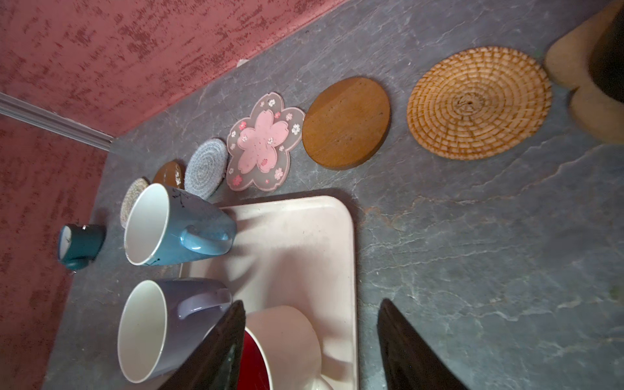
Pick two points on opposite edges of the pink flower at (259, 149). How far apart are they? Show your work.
True size ≈ 14.4 cm
Edges: (245, 189), (280, 95)
Size in the image = √((280 - 245)² + (189 - 95)²) = 100 px
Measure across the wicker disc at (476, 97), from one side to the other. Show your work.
True size ≈ 10.7 cm
Edges: (459, 52), (498, 154)
Size in the image = √((498 - 459)² + (154 - 52)²) = 109 px
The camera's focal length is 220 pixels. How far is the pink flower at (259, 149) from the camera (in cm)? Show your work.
Depth = focal length · true size / size in the image = 220 · 14.4 / 100 = 31.7 cm
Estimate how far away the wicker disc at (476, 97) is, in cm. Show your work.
Depth = focal length · true size / size in the image = 220 · 10.7 / 109 = 21.6 cm
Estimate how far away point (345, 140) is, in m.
0.25
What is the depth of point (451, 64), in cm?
22.1
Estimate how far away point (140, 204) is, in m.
0.26
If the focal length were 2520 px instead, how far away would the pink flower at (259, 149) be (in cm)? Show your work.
Depth = focal length · true size / size in the image = 2520 · 14.4 / 100 = 362.9 cm
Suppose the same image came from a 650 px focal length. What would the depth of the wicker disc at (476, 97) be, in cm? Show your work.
Depth = focal length · true size / size in the image = 650 · 10.7 / 109 = 63.8 cm
